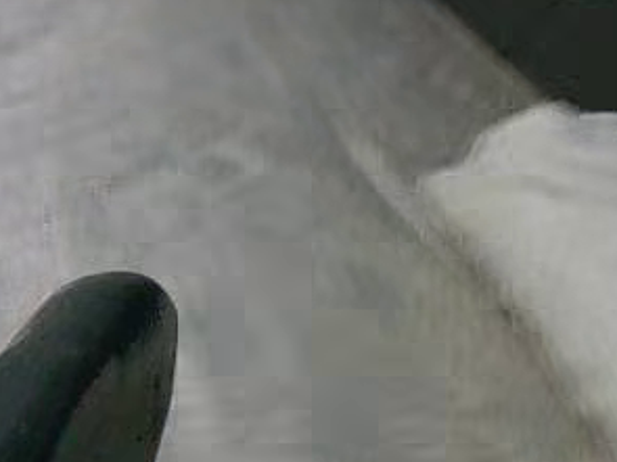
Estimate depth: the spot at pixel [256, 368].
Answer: Maybe 63 cm.
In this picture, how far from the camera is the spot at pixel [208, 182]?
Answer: Maybe 85 cm.
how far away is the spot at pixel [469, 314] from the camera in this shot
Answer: The spot at pixel [469, 314] sits about 74 cm away.
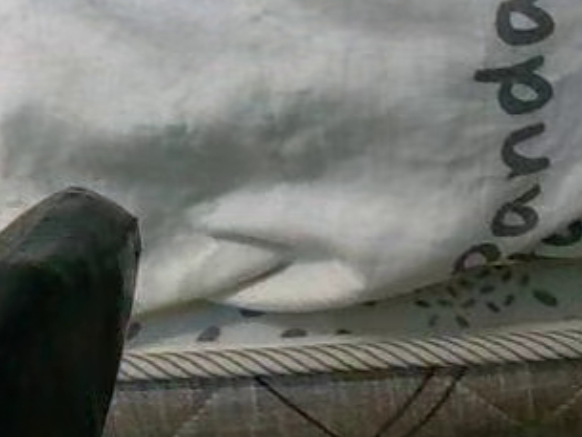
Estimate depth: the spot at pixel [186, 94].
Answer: Maybe 22 cm.
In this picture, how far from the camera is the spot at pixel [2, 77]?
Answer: Maybe 24 cm.
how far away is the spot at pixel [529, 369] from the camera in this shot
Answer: The spot at pixel [529, 369] sits about 27 cm away.
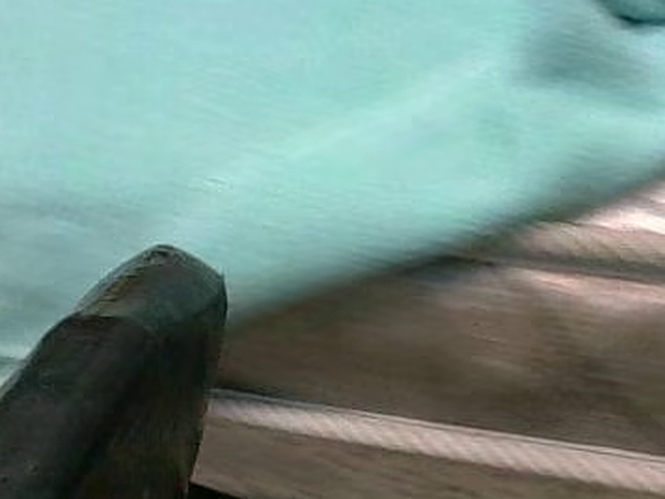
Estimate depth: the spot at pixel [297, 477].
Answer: Maybe 32 cm.
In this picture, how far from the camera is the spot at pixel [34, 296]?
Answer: Maybe 25 cm.
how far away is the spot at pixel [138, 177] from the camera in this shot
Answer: The spot at pixel [138, 177] sits about 24 cm away.
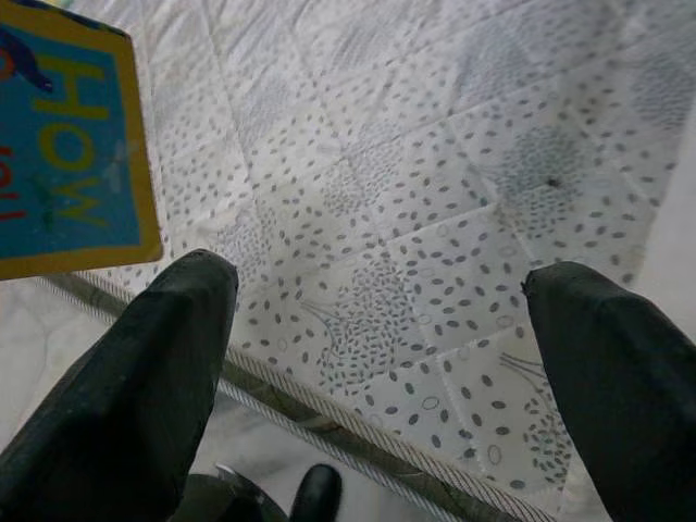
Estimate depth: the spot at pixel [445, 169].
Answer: Maybe 38 cm.
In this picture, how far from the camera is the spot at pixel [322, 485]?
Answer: Maybe 72 cm.
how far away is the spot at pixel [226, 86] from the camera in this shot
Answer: The spot at pixel [226, 86] sits about 52 cm away.
